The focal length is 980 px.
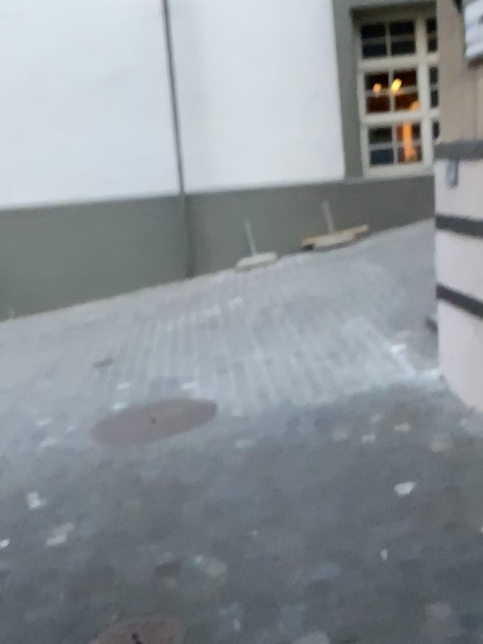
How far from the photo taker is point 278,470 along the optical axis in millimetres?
4049

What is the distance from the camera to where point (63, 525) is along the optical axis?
152 inches

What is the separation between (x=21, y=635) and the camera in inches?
120

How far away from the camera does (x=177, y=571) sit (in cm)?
330

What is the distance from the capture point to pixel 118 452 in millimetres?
4628

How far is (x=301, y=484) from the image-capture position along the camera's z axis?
3857 mm

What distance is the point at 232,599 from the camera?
120 inches

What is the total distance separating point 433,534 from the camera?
3.22 meters
